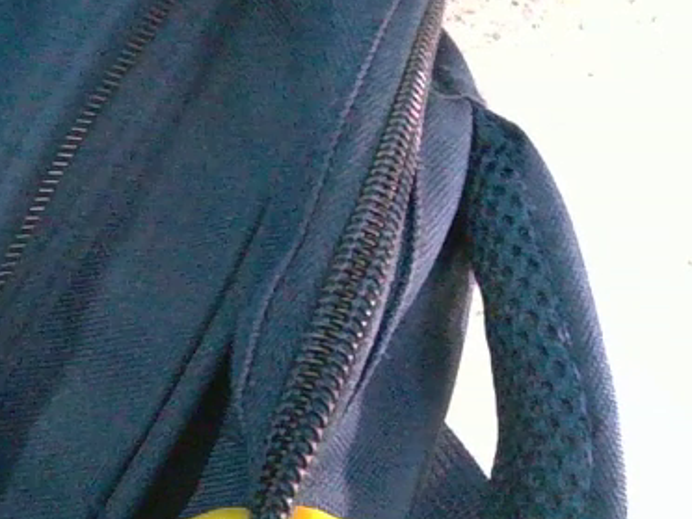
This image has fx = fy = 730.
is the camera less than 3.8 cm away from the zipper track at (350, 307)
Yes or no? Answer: No.
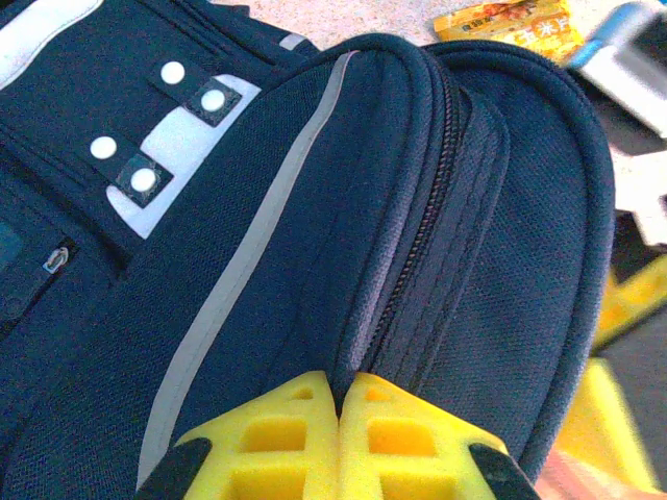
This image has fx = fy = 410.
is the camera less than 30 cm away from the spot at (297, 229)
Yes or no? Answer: Yes.
